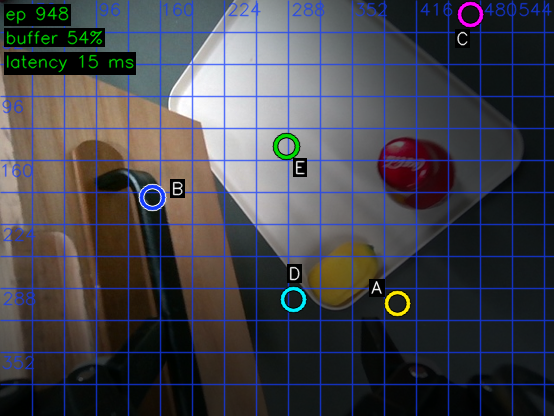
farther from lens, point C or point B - point C
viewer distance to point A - 14.3 inches
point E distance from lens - 16.4 inches
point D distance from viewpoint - 16.5 inches
